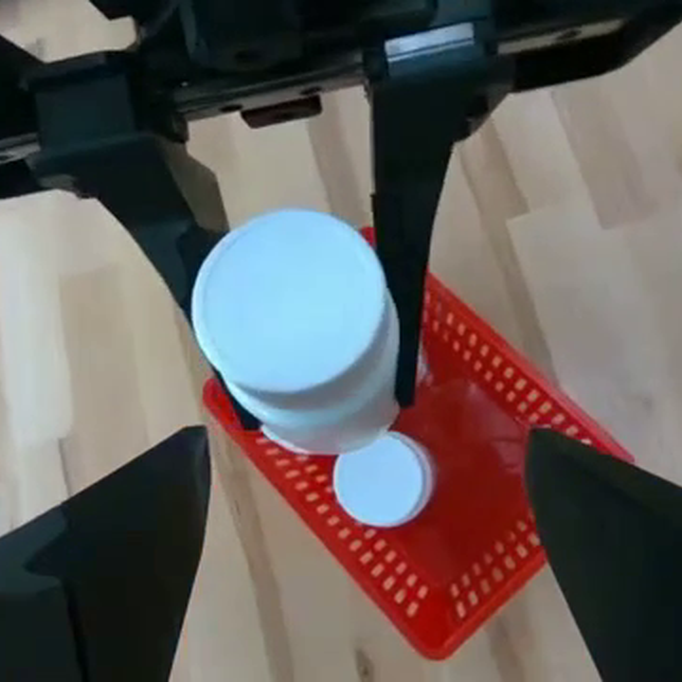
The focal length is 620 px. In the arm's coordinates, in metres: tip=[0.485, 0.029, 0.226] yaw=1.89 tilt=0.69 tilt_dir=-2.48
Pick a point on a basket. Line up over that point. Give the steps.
Basket: pixel (499, 512)
Spot straight below the gripper: (451, 503)
Error right in the image ≈ 0.023 m
Error up in the image ≈ -0.004 m
Image right, in the arm's axes = (cos(yaw), sin(yaw)) = (cos(1.89), sin(1.89)) = (-0.314, 0.949)
Image up, in the arm's axes = (-sin(yaw), cos(yaw)) = (-0.949, -0.314)
Move = error right * image right + error up * image up = 0.023 * (-0.314, 0.949) + (-0.004) * (-0.949, -0.314) = (-0.003, 0.023) m
Goal = tip + move = (0.485, 0.029) + (-0.003, 0.023) = (0.482, 0.052) m
Distance to move = sqrt((-0.003)^2 + 0.023^2) = 0.023 m
Lined up to begin with (within 0.02 m)? 0.023 >= 0.02, so no
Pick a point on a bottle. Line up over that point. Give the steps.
Bottle: pixel (294, 326)
Spot straight below the gripper: (451, 503)
Error right in the image ≈ -0.010 m
Error up in the image ≈ 0.020 m
Image right, in the arm's axes = (cos(yaw), sin(yaw)) = (cos(1.89), sin(1.89)) = (-0.314, 0.949)
Image up, in the arm's axes = (-sin(yaw), cos(yaw)) = (-0.949, -0.314)
Move = error right * image right + error up * image up = -0.010 * (-0.314, 0.949) + 0.020 * (-0.949, -0.314) = (-0.016, -0.016) m
Goal = tip + move = (0.485, 0.029) + (-0.016, -0.016) = (0.469, 0.013) m
Distance to move = sqrt((-0.016)^2 + (-0.016)^2) = 0.023 m
Lined up to begin with (within 0.02 m)? 0.023 >= 0.02, so no
